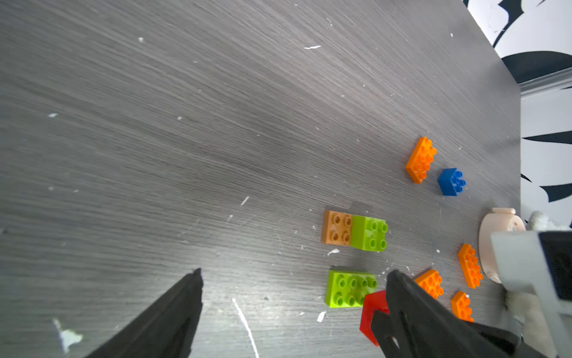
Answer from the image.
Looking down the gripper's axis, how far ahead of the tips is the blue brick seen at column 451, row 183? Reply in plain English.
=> In the pointing direction, the distance still to close between the jaws and the blue brick seen at column 451, row 183 is 21.5 centimetres.
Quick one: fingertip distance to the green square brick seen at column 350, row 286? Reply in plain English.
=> The straight-line distance between the gripper tips and the green square brick seen at column 350, row 286 is 14.6 centimetres.
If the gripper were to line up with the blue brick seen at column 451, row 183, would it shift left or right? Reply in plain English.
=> With respect to the fingers, the blue brick seen at column 451, row 183 is located on the right.
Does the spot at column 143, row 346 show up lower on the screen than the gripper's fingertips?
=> Yes.
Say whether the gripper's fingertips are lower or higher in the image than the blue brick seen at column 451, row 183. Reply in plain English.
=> The gripper's fingertips are lower in the image.
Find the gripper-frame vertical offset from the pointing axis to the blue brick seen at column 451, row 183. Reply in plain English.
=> The up/down move of the end effector in its own frame that lines it up with the blue brick seen at column 451, row 183 is 7.0 centimetres down.
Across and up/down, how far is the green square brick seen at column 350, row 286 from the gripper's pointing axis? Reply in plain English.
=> Aligning the claw with the green square brick seen at column 350, row 286 in the tool frame takes 6.4 centimetres right and 10.8 centimetres down.
